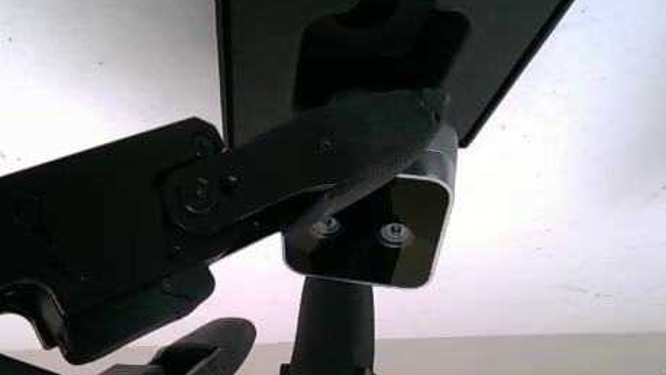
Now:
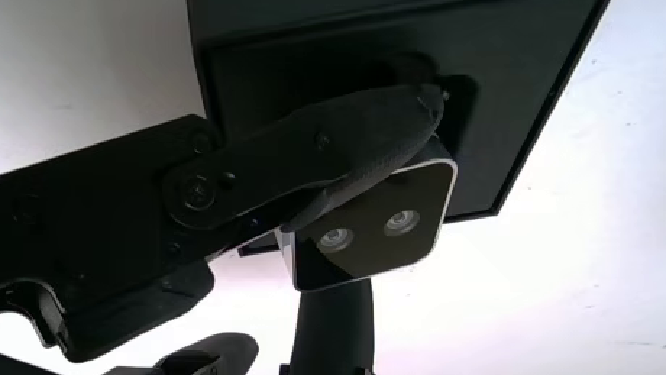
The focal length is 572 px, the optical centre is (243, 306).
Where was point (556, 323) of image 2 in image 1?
[505, 260]
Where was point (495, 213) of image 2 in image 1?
[465, 145]
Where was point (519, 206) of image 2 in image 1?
[489, 144]
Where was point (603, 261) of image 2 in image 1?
[557, 207]
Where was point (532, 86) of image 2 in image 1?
[518, 31]
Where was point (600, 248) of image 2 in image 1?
[557, 194]
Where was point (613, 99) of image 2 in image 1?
[594, 51]
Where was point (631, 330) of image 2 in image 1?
[571, 276]
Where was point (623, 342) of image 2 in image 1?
[562, 286]
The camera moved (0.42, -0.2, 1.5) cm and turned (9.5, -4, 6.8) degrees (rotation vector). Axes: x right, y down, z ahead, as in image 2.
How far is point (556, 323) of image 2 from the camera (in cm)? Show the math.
In image 1: (505, 260)
Lens distortion: small
With the camera's turn undone = (505, 260) rotated by (-9.5, 4, -6.8) degrees = (552, 321)
Disparity in x = 552 - 556 = -4 px, too small to triangulate
Estimated depth ≈ 41.4 cm
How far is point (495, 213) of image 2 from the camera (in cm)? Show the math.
In image 1: (465, 145)
Lens distortion: small
With the camera's turn undone = (465, 145) rotated by (-9.5, 4, -6.8) degrees = (488, 213)
Disparity in x = 488 - 495 = -7 px, too small to triangulate
Estimated depth ≈ 18.7 cm
